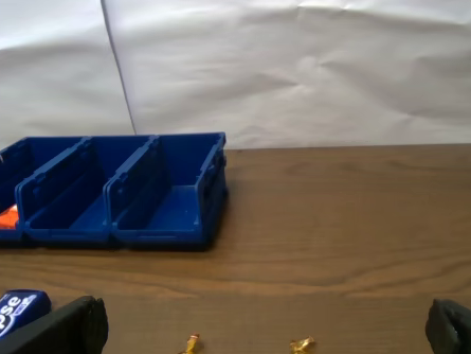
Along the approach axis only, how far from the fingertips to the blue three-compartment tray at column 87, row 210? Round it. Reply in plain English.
0.32 metres more.
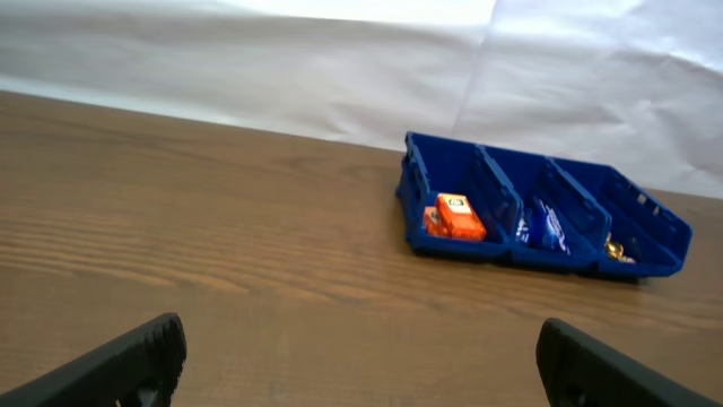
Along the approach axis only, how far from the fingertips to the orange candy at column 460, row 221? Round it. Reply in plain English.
0.27 metres more.
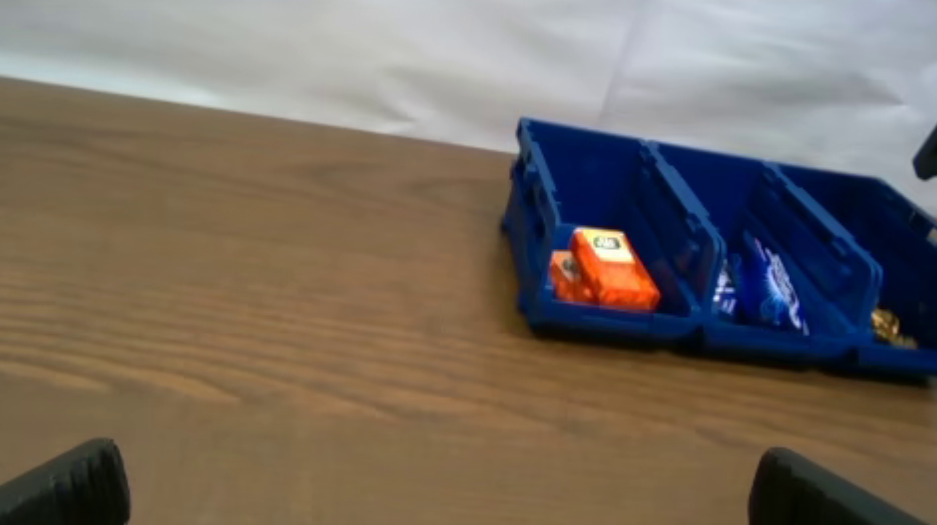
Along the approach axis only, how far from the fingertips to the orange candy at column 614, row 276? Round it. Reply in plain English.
0.27 metres more.
